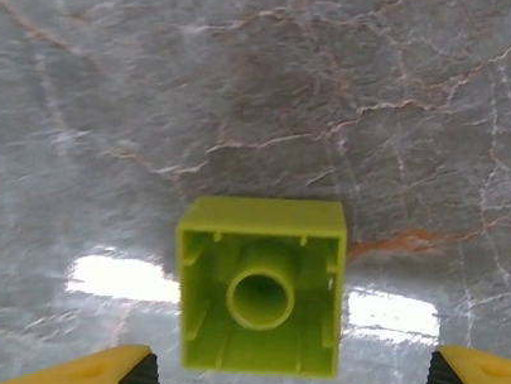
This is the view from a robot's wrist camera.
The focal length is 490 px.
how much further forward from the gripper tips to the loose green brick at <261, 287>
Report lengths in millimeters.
approx. 15 millimeters
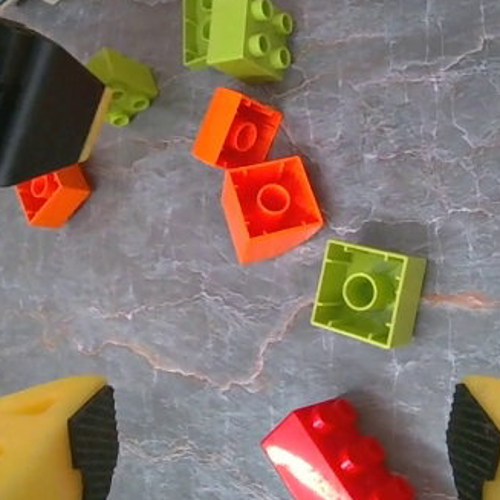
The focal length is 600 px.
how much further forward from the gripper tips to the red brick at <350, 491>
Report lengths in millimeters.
approx. 59 millimeters
